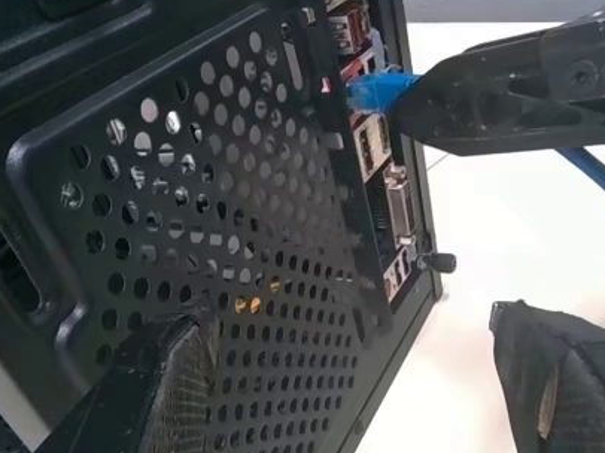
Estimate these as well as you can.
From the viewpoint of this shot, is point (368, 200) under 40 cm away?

Yes

